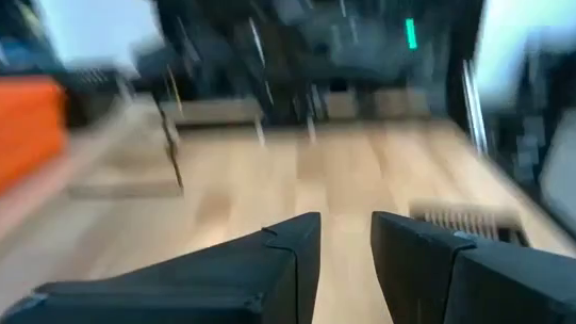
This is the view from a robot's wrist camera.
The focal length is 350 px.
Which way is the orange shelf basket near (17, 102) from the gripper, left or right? left
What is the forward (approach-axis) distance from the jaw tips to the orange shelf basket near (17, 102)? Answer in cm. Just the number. 17.1
